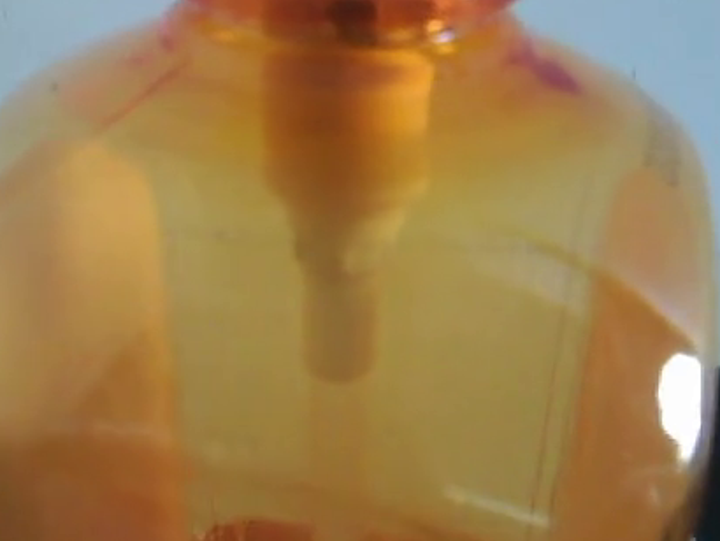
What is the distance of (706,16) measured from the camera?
1.321 ft

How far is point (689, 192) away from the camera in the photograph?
1.450 feet

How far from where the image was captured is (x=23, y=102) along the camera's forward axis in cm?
43.3

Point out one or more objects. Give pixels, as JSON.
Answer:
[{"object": "orange soap bottle", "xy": [316, 246]}]

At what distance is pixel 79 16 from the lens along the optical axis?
0.413 meters

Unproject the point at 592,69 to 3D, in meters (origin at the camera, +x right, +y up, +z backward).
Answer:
(0.115, 0.099, -0.423)

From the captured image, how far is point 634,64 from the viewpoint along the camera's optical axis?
1.371ft

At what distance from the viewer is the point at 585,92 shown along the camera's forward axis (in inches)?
16.93

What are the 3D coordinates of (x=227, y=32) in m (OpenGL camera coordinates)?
(-0.069, 0.123, -0.438)

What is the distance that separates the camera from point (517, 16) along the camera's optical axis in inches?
16.42

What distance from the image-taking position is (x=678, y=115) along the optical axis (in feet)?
1.416
